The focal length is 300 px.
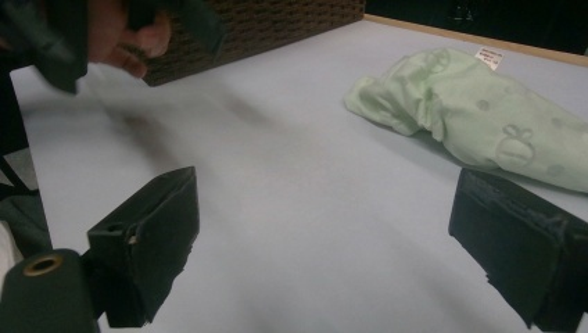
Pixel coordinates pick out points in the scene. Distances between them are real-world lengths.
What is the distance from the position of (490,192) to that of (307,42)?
40.7cm

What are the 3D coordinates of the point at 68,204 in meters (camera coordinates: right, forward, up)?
(-0.161, 0.215, -0.028)

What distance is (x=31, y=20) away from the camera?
0.531ft

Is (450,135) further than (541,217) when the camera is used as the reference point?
Yes

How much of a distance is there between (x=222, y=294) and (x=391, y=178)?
0.443 ft

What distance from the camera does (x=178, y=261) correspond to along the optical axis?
7.9 cm

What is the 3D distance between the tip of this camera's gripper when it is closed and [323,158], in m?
0.124

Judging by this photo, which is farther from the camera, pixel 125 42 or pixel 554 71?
pixel 554 71

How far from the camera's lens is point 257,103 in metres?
0.310

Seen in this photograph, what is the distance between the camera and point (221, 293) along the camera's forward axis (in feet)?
0.514

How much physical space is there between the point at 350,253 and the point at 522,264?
0.108 meters

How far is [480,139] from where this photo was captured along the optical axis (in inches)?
7.69

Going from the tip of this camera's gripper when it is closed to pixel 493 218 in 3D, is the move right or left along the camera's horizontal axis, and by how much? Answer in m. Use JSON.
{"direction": "right", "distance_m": 0.042}

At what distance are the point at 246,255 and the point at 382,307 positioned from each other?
0.077 m

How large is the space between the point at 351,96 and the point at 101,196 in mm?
230

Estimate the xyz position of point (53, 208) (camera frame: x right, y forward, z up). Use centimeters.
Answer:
(-17.1, 21.2, -3.0)

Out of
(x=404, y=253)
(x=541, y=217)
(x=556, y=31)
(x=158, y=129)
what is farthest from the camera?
(x=556, y=31)

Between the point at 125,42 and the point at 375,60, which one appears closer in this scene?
the point at 125,42

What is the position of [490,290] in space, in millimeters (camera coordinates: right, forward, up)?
(98, 149, -62)

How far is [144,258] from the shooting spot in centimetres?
6.5

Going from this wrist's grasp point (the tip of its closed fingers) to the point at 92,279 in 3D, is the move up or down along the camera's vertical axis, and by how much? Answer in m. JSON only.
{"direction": "down", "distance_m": 0.017}

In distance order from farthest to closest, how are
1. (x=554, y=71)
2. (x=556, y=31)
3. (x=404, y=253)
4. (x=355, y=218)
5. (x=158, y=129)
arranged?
(x=556, y=31) > (x=554, y=71) > (x=158, y=129) > (x=355, y=218) > (x=404, y=253)

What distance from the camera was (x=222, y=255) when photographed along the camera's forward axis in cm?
17.4

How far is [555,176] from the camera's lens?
0.616 feet

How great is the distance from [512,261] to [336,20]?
1.530 feet

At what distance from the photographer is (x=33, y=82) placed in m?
0.394

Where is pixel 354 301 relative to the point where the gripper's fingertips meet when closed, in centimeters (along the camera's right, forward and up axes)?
(2.1, 3.7, -6.1)
